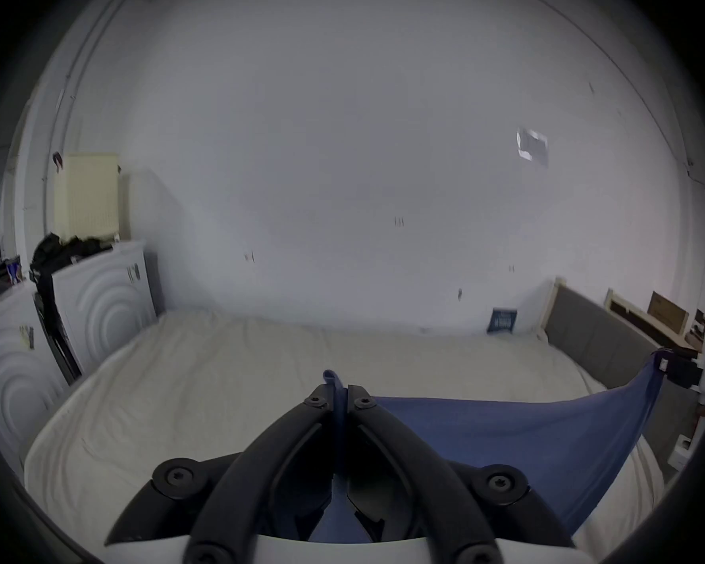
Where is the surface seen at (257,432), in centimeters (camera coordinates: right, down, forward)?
(-22.2, 35.4, 42.1)

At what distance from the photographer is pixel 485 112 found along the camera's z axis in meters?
0.715

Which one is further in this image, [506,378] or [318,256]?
[318,256]

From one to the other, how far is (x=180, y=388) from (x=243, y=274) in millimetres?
607

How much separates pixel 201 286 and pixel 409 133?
121.1 centimetres

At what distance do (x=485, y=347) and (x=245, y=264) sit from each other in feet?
3.751

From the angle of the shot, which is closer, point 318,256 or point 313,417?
point 313,417

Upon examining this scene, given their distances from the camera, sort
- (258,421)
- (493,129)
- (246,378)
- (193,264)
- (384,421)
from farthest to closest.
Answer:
1. (193,264)
2. (493,129)
3. (246,378)
4. (258,421)
5. (384,421)

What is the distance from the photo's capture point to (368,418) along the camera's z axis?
7.6cm

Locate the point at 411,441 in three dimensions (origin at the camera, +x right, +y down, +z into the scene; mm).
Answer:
(20, 52, 61)

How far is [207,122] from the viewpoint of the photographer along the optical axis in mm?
739

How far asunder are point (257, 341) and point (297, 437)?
804mm

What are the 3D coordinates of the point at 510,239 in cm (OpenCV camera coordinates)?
(75.5, -20.3, 89.9)

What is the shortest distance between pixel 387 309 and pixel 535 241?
2.785ft

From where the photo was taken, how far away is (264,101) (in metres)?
0.724

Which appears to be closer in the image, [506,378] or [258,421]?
[258,421]

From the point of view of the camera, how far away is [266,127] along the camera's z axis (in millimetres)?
768

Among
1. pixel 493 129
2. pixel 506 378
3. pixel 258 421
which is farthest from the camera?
pixel 493 129

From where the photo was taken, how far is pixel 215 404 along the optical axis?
0.467 meters

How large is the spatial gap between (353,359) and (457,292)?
58.2cm

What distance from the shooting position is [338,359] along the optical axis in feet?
2.430

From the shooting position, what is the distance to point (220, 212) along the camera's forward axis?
885 mm

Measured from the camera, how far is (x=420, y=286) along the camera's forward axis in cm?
97.7
